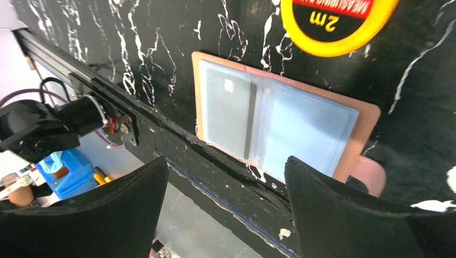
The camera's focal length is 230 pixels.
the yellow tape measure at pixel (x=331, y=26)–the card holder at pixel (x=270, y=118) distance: 9 centimeters
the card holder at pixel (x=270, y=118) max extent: 16 centimeters
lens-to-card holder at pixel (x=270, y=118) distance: 19 centimeters
